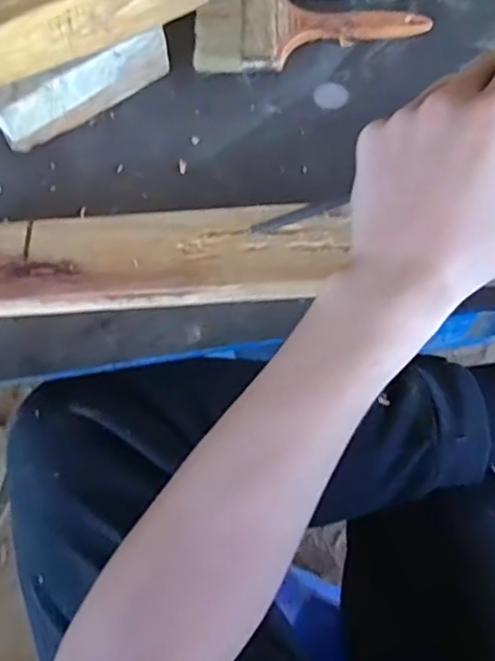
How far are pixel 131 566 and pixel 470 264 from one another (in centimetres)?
21.2

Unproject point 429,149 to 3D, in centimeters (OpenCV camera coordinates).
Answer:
(8.4, -8.3, 27.3)

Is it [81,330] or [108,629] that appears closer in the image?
[108,629]

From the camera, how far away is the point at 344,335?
292mm

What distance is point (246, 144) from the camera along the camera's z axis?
0.458 metres

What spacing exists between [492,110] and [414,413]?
287 millimetres

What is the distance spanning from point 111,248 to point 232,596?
220mm

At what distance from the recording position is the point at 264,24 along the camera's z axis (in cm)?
48.5

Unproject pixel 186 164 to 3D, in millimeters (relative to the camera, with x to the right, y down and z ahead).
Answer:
(-44, -124, 453)

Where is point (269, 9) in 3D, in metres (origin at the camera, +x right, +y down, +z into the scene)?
(0.018, -0.263, 0.491)

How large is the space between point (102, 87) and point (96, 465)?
0.887ft

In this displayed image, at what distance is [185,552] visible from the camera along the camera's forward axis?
0.295 metres

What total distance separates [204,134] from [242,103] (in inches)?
1.61

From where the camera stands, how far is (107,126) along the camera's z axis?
1.569 ft

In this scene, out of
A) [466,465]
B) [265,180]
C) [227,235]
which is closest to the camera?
[227,235]

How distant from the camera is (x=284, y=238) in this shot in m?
0.397

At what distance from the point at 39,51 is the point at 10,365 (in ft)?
0.677

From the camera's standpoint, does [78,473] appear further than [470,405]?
No

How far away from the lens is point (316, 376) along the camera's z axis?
0.972 feet

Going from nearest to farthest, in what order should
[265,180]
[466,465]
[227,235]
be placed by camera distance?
[227,235], [265,180], [466,465]

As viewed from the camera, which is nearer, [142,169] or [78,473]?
[78,473]

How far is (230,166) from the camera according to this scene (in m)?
0.451

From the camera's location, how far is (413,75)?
47.5cm
